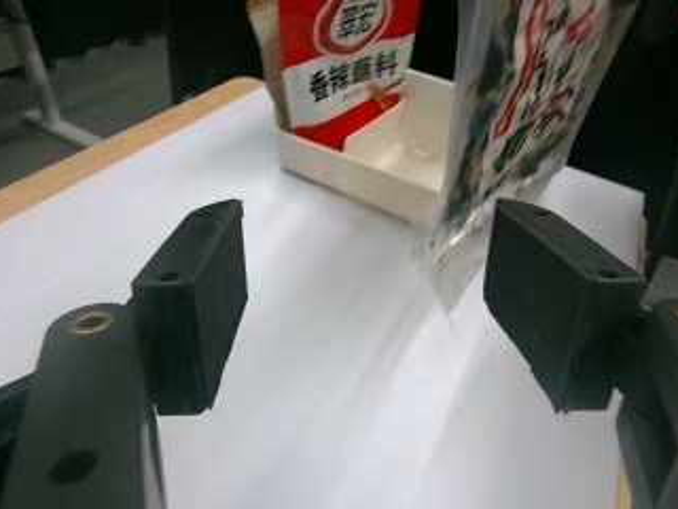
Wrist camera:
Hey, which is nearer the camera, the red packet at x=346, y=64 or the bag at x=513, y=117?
It looks like the bag is nearer.
